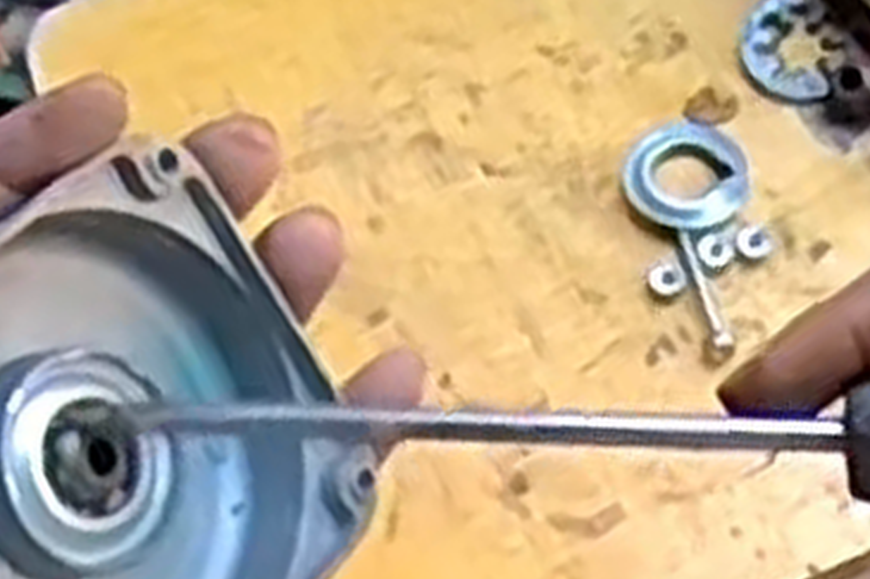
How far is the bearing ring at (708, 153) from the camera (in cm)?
48.8
